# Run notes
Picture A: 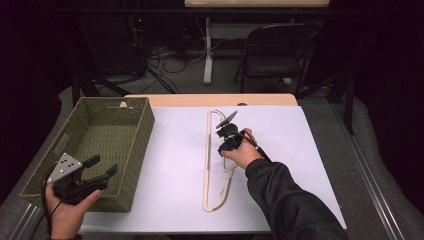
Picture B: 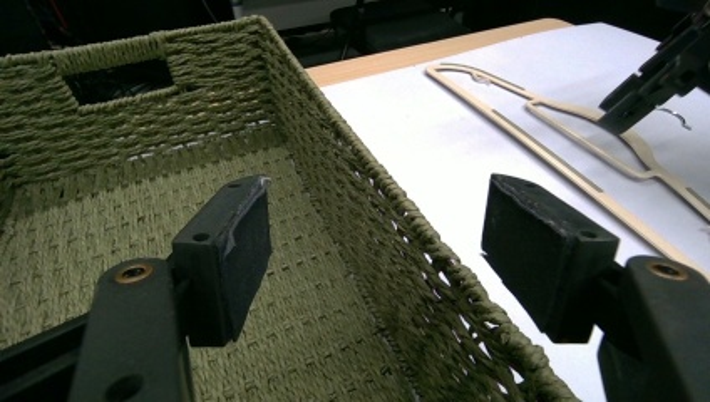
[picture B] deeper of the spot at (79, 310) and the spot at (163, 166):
the spot at (163, 166)
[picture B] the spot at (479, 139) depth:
16 in
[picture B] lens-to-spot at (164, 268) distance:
3 in
